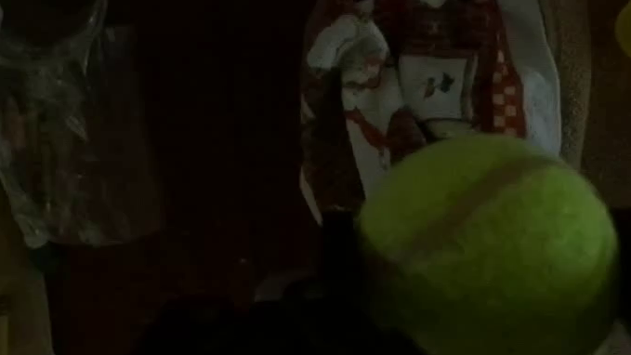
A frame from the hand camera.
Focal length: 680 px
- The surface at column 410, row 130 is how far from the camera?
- around 40.2 centimetres
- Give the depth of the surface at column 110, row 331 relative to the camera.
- around 61.3 centimetres
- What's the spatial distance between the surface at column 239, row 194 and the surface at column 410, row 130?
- around 18.1 centimetres
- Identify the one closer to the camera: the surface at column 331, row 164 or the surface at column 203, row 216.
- the surface at column 331, row 164
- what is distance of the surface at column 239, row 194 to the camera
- around 53.6 centimetres
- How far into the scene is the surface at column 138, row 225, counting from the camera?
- around 53.7 centimetres
